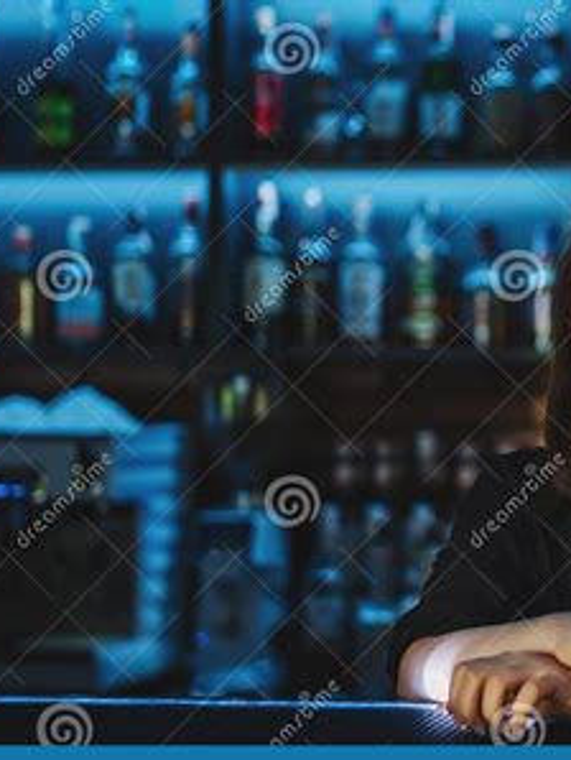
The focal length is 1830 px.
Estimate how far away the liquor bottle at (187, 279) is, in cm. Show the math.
Edges: (186, 202), (186, 343)
Physical size: about 20.7 cm
Apparent size = 343 - 202 = 141 px
Distance from the camera = focal length * physical size / apparent size = 1830 * 20.7 / 141 = 268.7 cm
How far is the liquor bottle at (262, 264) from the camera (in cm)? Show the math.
Edges: (271, 179), (258, 349)
Physical size: about 24.9 cm
Apparent size = sqrt((271 - 258)^2 + (349 - 179)^2) = 170 px
Distance from the camera = focal length * physical size / apparent size = 1830 * 24.9 / 170 = 268.0 cm
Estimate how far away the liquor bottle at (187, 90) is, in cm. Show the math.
Edges: (182, 31), (192, 154)
Physical size: about 18.4 cm
Apparent size = sqrt((192 - 182)^2 + (154 - 31)^2) = 123 px
Distance from the camera = focal length * physical size / apparent size = 1830 * 18.4 / 123 = 273.8 cm
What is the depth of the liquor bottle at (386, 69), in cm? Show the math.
Edges: (386, 6), (386, 149)
Physical size: about 21.1 cm
Apparent size = 149 - 6 = 143 px
Distance from the camera = focal length * physical size / apparent size = 1830 * 21.1 / 143 = 270.0 cm
